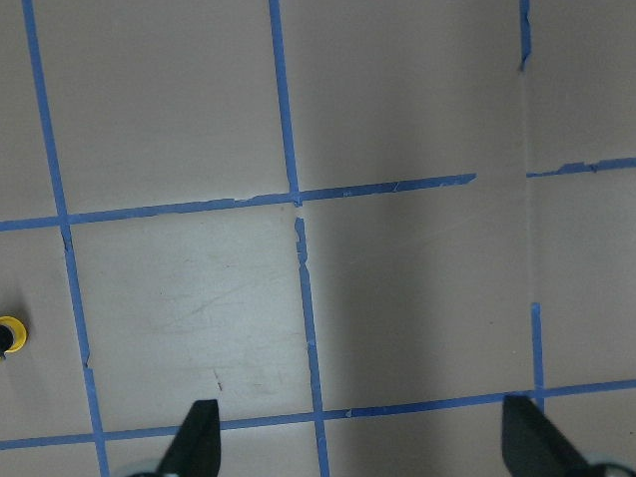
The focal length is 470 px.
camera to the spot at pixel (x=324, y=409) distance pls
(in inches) Around 19.8 inches.
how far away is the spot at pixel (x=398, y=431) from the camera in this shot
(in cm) Around 50.6 centimetres.
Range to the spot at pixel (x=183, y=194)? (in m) Around 0.473 metres.
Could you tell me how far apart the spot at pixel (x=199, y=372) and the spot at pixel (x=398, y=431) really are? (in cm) Around 22.4 centimetres.
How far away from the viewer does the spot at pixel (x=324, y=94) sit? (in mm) Around 459 millimetres.
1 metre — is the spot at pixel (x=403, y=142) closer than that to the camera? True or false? True.
